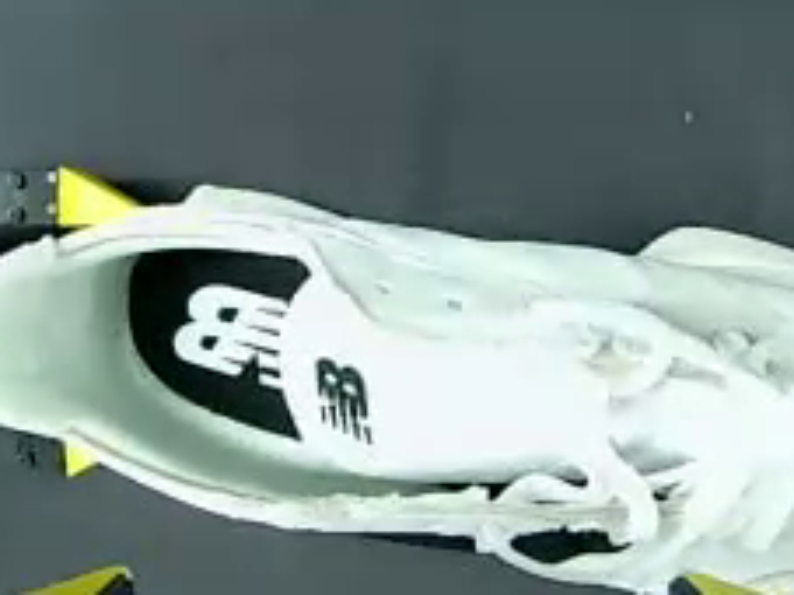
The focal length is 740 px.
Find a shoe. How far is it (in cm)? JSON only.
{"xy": [634, 400], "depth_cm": 14.9}
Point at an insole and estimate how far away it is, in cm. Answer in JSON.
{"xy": [246, 348], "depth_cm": 22.1}
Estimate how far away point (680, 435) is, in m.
0.150
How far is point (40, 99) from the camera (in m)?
0.285
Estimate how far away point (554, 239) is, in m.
0.235
